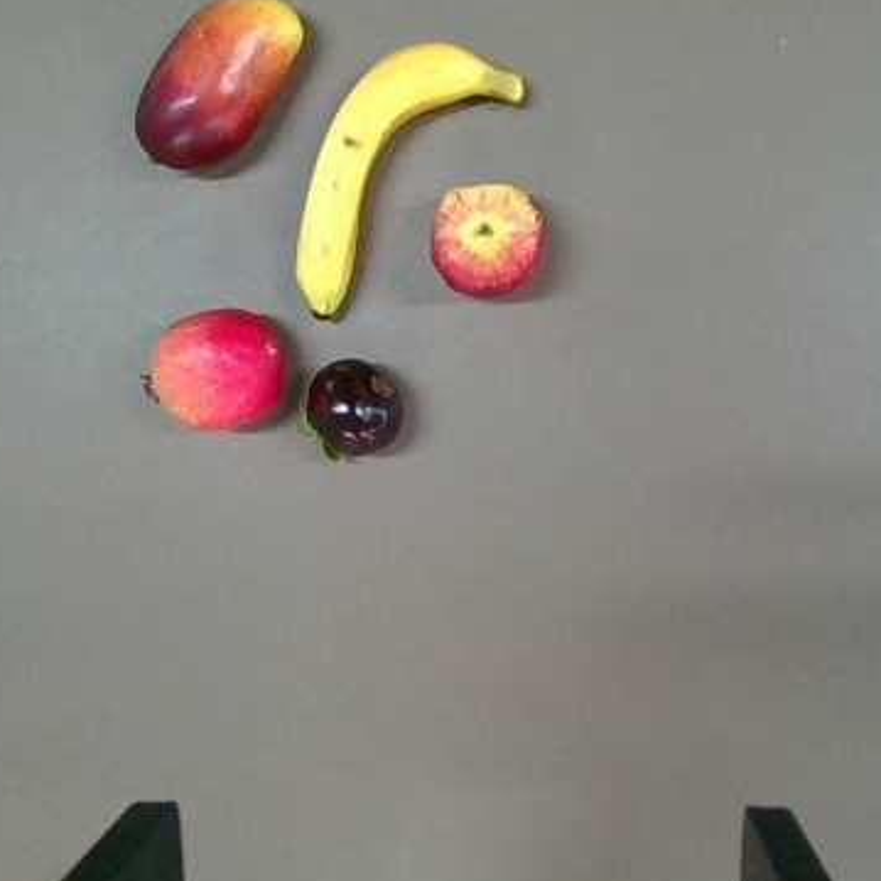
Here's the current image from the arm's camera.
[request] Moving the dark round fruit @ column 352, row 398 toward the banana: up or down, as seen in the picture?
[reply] up
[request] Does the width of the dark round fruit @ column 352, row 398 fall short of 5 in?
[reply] yep
